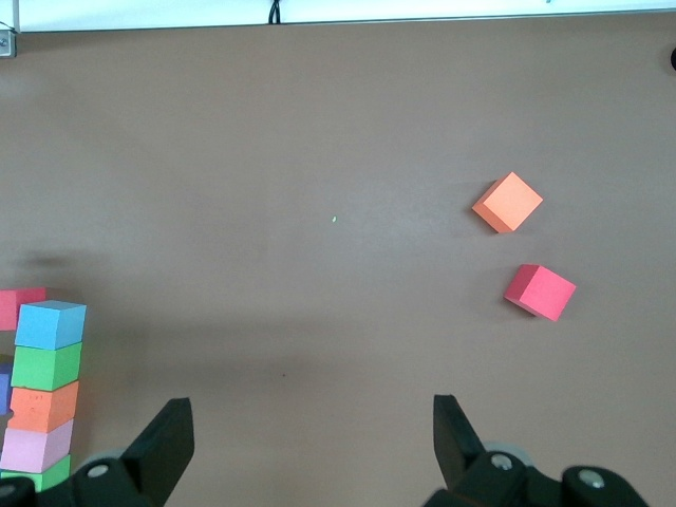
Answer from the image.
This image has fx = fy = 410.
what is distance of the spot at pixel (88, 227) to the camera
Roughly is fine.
65 centimeters, roughly.
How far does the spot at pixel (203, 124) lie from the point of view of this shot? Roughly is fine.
65 centimeters.
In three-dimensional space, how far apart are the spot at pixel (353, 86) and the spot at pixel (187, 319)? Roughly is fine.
Estimated: 45 centimeters.
